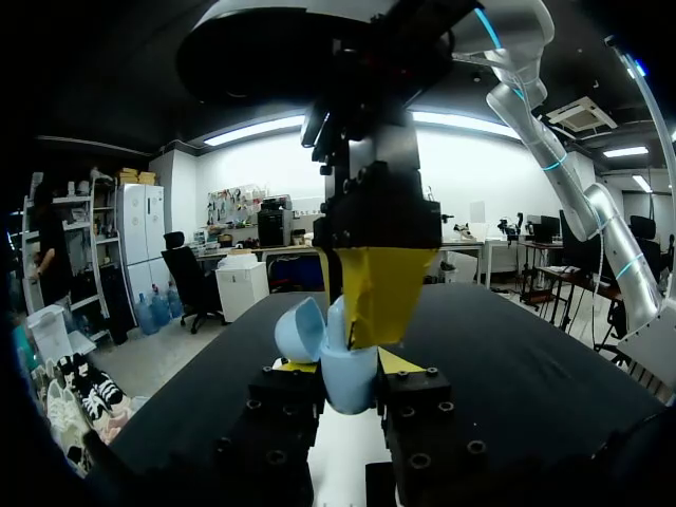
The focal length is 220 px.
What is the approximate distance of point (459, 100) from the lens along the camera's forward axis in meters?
2.156

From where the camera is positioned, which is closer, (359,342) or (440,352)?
(359,342)

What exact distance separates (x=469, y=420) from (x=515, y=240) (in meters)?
3.026

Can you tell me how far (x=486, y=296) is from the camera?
1.772 feet

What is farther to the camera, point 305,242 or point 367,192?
point 305,242

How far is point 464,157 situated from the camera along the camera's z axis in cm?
282.8

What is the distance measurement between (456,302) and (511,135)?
149.92 inches

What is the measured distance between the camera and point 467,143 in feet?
9.164

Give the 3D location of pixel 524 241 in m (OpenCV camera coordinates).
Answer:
(2.183, -0.316, 2.226)

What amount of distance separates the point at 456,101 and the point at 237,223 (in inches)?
144.50

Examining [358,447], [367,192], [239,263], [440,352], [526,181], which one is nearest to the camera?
[367,192]

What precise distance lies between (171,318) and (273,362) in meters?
2.923

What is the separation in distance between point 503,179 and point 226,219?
449.7 cm

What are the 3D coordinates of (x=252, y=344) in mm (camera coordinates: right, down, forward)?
(-187, 146, 366)

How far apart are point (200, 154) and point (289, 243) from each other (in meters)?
2.612

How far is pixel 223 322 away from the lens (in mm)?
2153

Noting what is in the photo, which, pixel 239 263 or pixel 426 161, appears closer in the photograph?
pixel 239 263

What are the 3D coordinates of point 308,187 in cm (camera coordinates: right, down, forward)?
(-63.6, -112.1, 300.1)

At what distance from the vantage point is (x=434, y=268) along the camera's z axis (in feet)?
10.071

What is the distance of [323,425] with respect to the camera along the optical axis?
0.184 meters

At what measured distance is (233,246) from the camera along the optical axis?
3064mm

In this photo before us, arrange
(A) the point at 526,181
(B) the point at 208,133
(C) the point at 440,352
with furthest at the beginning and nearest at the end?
(A) the point at 526,181
(B) the point at 208,133
(C) the point at 440,352

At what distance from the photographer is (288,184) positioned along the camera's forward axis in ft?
9.856
